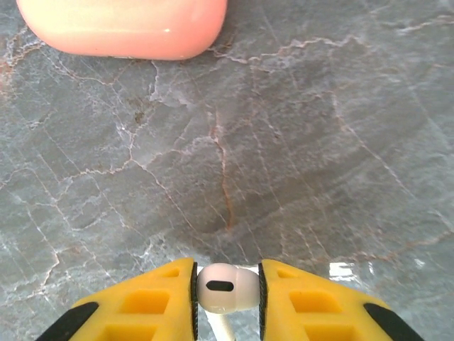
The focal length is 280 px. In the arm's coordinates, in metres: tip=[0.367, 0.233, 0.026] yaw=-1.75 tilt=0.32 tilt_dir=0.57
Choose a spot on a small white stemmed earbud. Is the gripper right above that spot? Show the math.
Small white stemmed earbud: at (225, 285)
Going straight down, the gripper lands at: (230, 272)
Error right in the image ≈ 0.001 m
Error up in the image ≈ 0.001 m
Image right, in the arm's axes = (cos(yaw), sin(yaw)) = (cos(-1.75), sin(-1.75)) = (-0.178, -0.984)
Image up, in the arm's axes = (-sin(yaw), cos(yaw)) = (0.984, -0.178)
Move = error right × image right + error up × image up = 0.001 × (-0.178, -0.984) + 0.001 × (0.984, -0.178) = (0.001, -0.001) m
New position = tip + move = (0.367, 0.233) + (0.001, -0.001) = (0.368, 0.232) m
Length of the move = √(0.001² + (-0.001)²) = 0.001 m
Lined up (within 0.02 m)? 0.001 < 0.02, so yes
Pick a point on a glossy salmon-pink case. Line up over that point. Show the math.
Glossy salmon-pink case: at (124, 25)
Going straight down, the gripper lands at: (230, 272)
Error right in the image ≈ -0.026 m
Error up in the image ≈ 0.076 m
Image right, in the arm's axes = (cos(yaw), sin(yaw)) = (cos(-1.75), sin(-1.75)) = (-0.178, -0.984)
Image up, in the arm's axes = (-sin(yaw), cos(yaw)) = (0.984, -0.178)
Move = error right × image right + error up × image up = -0.026 × (-0.178, -0.984) + 0.076 × (0.984, -0.178) = (0.079, 0.012) m
New position = tip + move = (0.367, 0.233) + (0.079, 0.012) = (0.446, 0.245) m
Length of the move = √(0.079² + 0.012²) = 0.080 m
Lined up before moving (within 0.02 m)? 0.080 ≥ 0.02, so no
